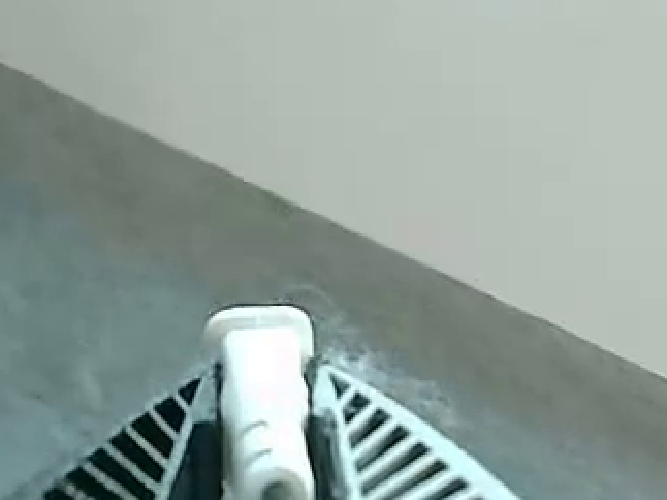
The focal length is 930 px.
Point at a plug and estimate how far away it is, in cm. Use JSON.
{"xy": [259, 356], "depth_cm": 12.5}
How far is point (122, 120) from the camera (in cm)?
51.0
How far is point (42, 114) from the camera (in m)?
0.48
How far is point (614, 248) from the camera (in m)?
0.50
